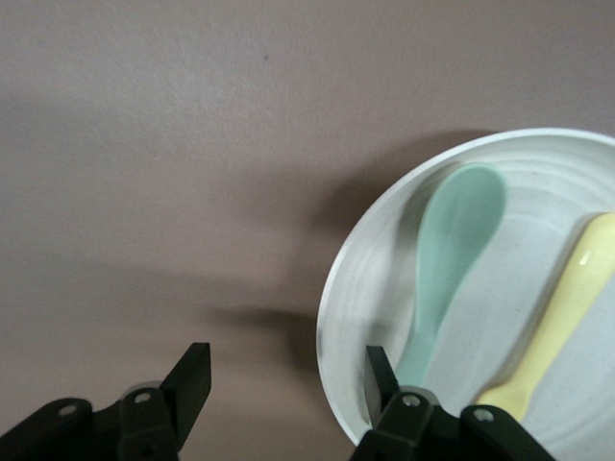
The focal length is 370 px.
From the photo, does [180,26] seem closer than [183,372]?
No

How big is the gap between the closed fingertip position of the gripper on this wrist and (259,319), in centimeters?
4.6

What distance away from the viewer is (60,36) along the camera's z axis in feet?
0.56

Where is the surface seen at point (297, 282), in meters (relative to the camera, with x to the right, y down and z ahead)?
(-0.007, 0.026, 0.200)

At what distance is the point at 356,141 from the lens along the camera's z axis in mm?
184

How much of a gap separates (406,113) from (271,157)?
0.230ft

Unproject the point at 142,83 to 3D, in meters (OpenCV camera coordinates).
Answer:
(-0.080, -0.073, 0.177)

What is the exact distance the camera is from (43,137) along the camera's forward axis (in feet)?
0.60

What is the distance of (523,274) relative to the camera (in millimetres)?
200

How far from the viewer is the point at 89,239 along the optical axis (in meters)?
0.19

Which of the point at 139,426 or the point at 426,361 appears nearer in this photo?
the point at 139,426

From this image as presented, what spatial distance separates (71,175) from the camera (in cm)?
18.6

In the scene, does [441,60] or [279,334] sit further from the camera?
[279,334]

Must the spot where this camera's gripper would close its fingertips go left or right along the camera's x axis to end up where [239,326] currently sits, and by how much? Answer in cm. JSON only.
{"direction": "left", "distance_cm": 2.8}

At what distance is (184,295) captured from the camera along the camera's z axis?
0.20 metres

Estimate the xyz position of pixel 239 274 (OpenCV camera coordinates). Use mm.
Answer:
(-38, 21, 198)

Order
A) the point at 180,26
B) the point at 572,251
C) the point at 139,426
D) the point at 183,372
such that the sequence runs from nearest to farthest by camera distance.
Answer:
the point at 139,426 < the point at 183,372 < the point at 180,26 < the point at 572,251

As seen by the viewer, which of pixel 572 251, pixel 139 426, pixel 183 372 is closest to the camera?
pixel 139 426

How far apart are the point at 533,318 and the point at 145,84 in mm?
237

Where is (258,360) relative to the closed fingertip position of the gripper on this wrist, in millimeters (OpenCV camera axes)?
(-19, 9, 45)

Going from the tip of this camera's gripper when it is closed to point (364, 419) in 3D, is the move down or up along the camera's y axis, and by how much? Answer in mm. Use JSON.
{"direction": "down", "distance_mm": 41}

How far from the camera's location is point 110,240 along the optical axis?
0.633 feet

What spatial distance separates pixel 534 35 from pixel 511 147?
53 mm

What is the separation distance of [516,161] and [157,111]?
0.18 metres

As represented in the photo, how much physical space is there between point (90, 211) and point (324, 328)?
0.13 m

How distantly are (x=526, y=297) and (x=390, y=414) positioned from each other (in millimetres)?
138

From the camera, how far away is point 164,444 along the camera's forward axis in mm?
85
